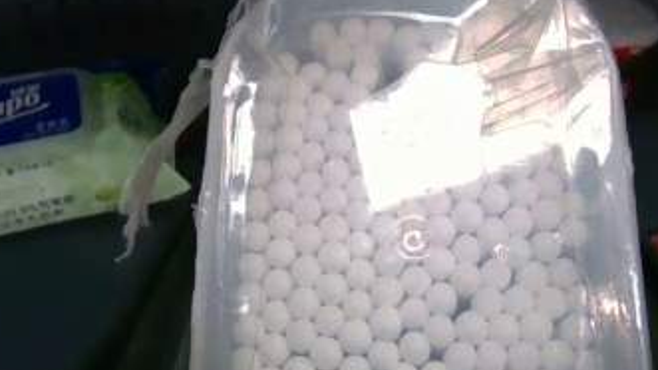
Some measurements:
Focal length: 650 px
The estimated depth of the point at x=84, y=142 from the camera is 0.382m.
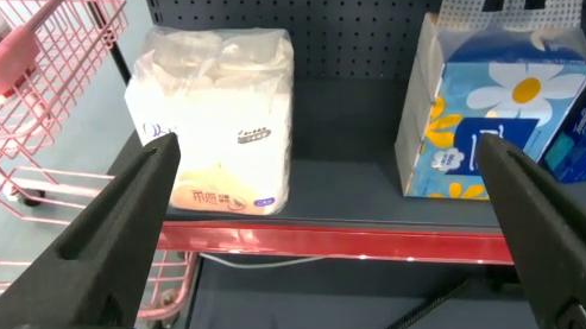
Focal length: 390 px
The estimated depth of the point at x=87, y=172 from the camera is 1.237m.
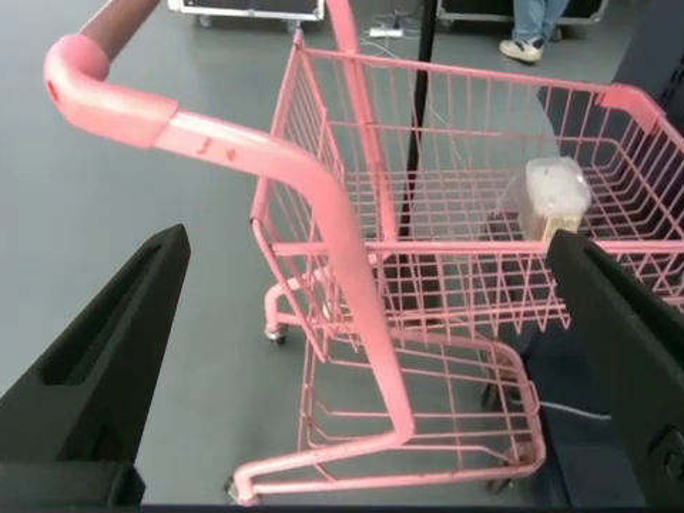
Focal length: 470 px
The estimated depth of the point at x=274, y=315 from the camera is 1.076m.
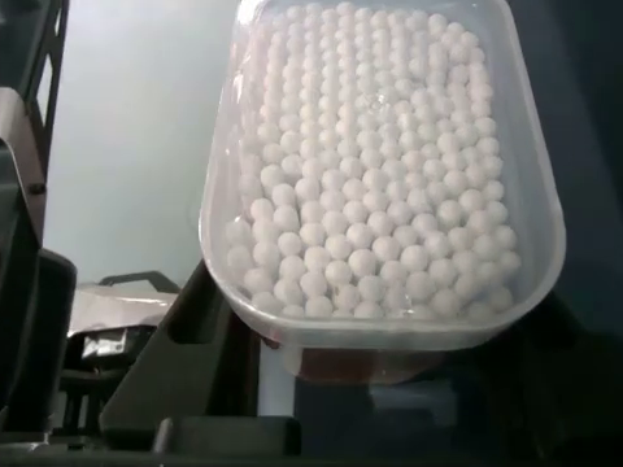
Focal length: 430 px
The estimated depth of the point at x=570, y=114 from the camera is 0.181m.
